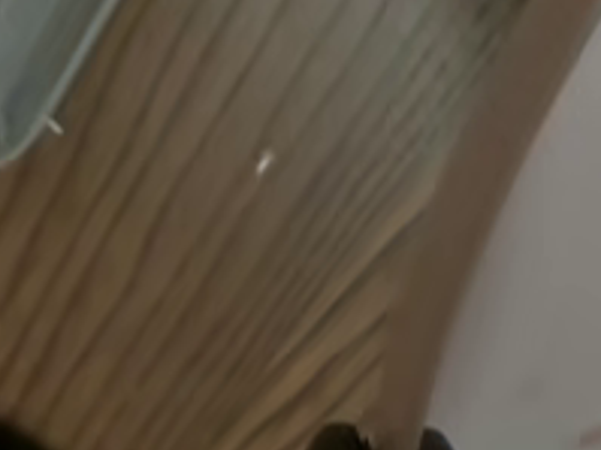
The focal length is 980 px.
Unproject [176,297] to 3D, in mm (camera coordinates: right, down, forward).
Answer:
(-34, 20, 285)

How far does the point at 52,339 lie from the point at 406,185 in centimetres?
11.9

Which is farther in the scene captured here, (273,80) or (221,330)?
(221,330)

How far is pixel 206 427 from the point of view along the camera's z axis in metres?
0.30

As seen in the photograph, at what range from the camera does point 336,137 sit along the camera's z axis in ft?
0.83

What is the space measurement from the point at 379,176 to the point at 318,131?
2.0 cm

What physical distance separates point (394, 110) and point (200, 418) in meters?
0.12

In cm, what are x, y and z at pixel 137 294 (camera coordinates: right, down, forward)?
(-4.6, 1.9, 28.8)

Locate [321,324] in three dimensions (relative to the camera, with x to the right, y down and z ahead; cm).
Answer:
(0.6, 2.7, 27.9)

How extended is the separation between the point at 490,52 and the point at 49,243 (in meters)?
0.14

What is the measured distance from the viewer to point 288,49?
0.805 feet

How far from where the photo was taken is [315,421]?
29.4 centimetres

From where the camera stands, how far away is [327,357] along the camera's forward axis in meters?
0.28

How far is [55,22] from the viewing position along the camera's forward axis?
247 mm

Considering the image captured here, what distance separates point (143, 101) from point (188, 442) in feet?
0.36

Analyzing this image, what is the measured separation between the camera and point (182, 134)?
0.861 ft

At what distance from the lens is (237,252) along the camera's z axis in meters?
0.27

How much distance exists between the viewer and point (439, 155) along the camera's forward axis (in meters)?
0.25

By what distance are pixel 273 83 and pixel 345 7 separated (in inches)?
1.10
